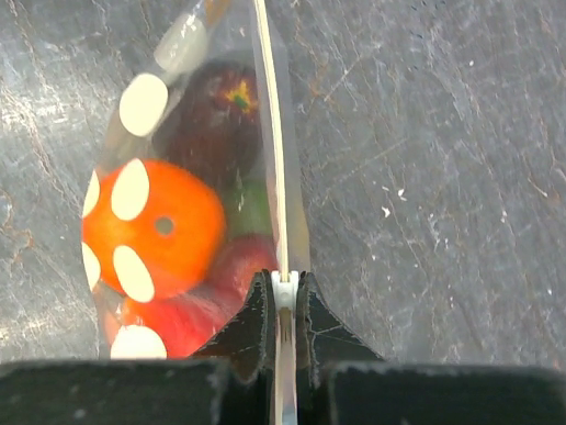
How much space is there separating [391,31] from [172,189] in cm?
31.0

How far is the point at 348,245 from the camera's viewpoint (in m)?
0.41

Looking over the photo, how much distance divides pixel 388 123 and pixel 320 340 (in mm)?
363

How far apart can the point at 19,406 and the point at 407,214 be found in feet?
1.37

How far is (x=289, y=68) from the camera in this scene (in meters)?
0.39

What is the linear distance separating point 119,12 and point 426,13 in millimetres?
288

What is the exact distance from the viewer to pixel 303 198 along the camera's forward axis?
0.40 meters

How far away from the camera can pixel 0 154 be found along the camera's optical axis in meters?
0.33

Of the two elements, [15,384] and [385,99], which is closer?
[15,384]

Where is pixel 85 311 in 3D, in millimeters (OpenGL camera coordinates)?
(-160, -80, -346)

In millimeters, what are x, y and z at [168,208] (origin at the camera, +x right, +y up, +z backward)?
(-55, 2, -209)

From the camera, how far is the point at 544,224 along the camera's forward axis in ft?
1.54

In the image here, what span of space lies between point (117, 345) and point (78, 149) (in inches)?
7.97

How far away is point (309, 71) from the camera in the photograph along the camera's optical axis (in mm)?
397

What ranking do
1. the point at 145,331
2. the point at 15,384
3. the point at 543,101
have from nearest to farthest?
the point at 15,384, the point at 145,331, the point at 543,101

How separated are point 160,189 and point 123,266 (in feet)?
0.13

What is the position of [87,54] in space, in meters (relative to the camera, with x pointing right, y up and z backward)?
(-0.156, 0.126, -0.349)

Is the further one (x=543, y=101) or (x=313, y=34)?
(x=543, y=101)

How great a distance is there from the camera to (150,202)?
0.675ft

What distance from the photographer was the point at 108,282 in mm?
210

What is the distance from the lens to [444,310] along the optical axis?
1.424ft

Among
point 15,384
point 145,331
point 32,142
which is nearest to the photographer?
point 15,384

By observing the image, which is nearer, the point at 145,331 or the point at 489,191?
the point at 145,331
